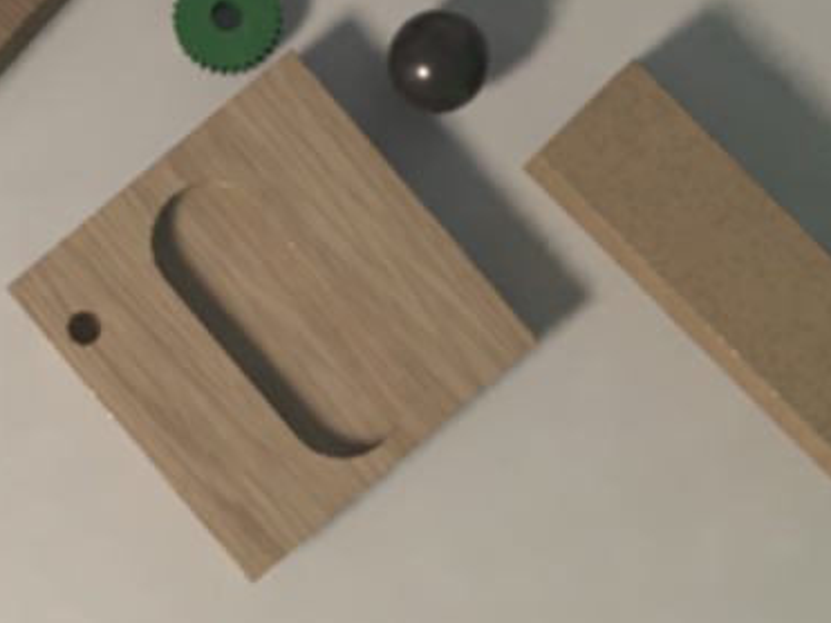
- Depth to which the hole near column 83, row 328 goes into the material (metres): 0.01 meters
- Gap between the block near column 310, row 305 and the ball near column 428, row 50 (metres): 0.02 meters
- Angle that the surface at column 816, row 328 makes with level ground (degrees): 0 deg
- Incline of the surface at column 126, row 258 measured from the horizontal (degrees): 0 deg
